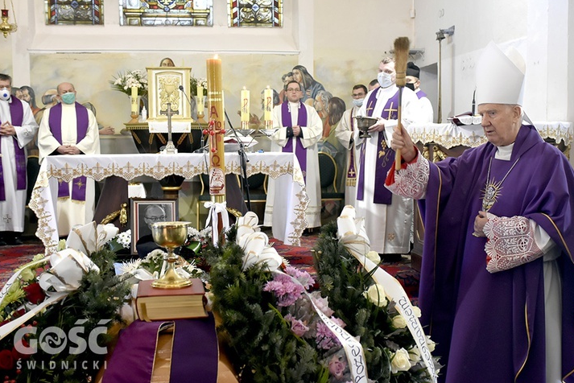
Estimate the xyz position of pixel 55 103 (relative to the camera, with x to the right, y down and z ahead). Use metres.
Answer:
(-3.21, -1.22, 9.64)

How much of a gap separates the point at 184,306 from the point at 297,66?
8.74 meters

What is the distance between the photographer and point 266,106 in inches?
269

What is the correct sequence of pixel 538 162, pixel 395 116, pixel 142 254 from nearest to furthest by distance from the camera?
pixel 538 162
pixel 142 254
pixel 395 116

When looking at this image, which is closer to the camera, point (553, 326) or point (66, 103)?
point (553, 326)

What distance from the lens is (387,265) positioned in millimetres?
6915

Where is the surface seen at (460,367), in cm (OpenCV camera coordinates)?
(74, 75, 296)

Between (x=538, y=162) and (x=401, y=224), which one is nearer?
(x=538, y=162)

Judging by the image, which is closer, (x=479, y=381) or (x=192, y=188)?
(x=479, y=381)

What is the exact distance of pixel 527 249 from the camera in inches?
109

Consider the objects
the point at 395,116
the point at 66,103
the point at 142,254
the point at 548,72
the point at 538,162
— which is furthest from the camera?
the point at 66,103

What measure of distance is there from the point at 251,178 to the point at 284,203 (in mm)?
2082

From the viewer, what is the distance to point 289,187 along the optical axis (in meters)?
6.69

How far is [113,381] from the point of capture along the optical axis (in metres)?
1.43

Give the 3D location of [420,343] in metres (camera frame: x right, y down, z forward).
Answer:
(0.31, 0.35, 1.61)

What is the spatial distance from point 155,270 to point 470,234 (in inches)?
62.3

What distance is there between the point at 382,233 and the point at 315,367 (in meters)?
5.72

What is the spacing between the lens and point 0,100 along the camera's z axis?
8923mm

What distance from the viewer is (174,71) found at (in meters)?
8.19

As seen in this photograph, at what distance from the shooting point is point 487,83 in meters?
3.13

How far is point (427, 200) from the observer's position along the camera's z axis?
314cm

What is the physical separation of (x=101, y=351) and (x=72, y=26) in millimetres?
9480

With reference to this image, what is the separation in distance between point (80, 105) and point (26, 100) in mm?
877
